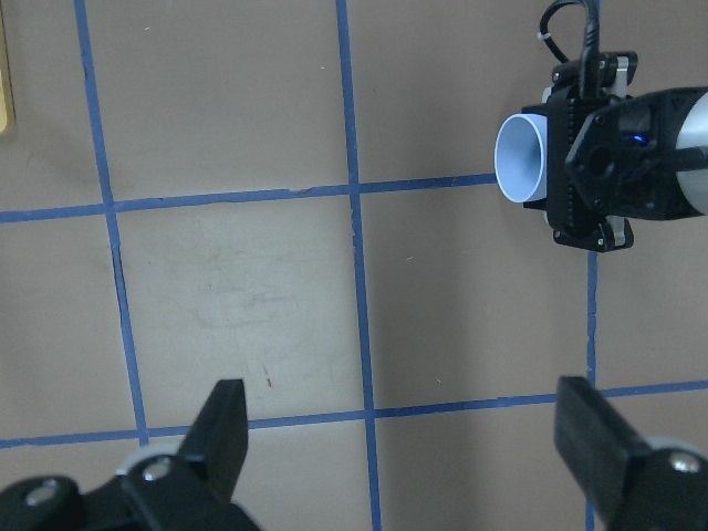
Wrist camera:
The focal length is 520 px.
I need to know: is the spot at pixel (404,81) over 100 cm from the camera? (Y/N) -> N.
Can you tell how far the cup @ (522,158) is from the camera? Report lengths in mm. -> 440 mm.
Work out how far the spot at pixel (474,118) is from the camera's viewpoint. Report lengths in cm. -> 49.6 cm.
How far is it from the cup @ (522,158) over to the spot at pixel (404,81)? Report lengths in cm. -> 13.6 cm.
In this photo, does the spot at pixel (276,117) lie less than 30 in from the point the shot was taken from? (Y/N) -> Y.
